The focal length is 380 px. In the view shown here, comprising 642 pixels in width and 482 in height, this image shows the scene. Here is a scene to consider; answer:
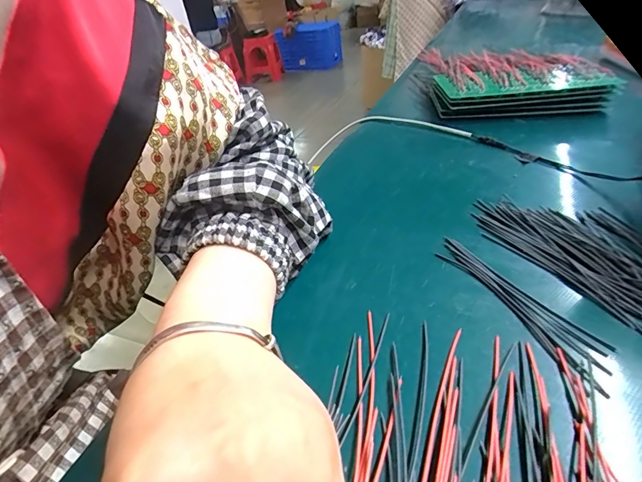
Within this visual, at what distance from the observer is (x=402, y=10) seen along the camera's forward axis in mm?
1285

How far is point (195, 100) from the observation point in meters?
0.22

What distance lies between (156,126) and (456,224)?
220 millimetres

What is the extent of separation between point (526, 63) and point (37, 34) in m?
0.52

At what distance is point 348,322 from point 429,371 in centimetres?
5.5

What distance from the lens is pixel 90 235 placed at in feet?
0.74

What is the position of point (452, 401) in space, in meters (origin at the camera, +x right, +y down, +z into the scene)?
(0.065, 0.078, 0.185)

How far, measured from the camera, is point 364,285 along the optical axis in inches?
9.99

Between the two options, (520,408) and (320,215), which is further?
(320,215)

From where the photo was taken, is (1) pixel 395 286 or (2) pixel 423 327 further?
(1) pixel 395 286

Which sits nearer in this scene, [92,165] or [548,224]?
[92,165]

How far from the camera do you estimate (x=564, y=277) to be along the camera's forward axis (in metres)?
0.24

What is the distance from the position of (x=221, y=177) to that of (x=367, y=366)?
135 mm

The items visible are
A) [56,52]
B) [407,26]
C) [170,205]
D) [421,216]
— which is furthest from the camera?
[407,26]

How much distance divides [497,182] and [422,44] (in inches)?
48.19

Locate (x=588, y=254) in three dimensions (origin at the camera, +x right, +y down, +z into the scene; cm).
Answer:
(17.7, 0.9, 25.1)

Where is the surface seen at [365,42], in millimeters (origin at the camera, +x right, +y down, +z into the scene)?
(273, -1212, 2298)

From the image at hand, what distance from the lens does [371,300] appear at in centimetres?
24.3

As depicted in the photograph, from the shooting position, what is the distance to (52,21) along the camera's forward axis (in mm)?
163

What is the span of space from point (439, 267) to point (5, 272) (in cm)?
24.0

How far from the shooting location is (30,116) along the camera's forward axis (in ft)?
0.59

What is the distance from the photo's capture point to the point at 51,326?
0.20 metres

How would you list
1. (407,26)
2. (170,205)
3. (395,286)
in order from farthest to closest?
(407,26), (395,286), (170,205)
